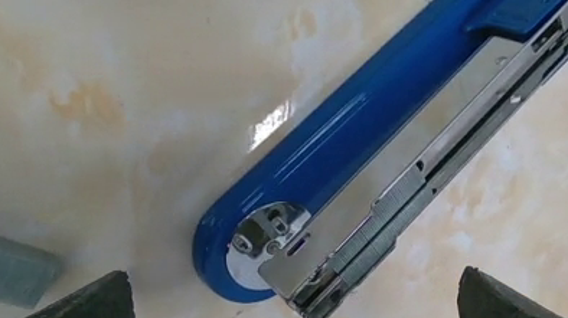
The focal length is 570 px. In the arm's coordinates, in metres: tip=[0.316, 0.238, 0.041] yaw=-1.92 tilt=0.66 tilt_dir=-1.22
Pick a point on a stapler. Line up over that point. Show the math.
Stapler: pixel (300, 230)
Where the gripper would land: (297, 282)
Gap right in the picture ~ 0.005 m
Gap up in the picture ~ 0.009 m
Picture right, in the arm's axes = (cos(yaw), sin(yaw)) = (cos(-1.92), sin(-1.92)) = (-0.342, -0.940)
Picture up, in the arm's axes = (-sin(yaw), cos(yaw)) = (0.940, -0.342)
Move = gap right * picture right + gap up * picture up = 0.005 * (-0.342, -0.940) + 0.009 * (0.940, -0.342) = (0.007, -0.008) m
Goal = tip + move = (0.316, 0.238) + (0.007, -0.008) = (0.323, 0.230) m
Length of the move = sqrt(0.007**2 + (-0.008)**2) = 0.011 m
Lined up already (within 0.02 m)? 0.011 < 0.02, so yes
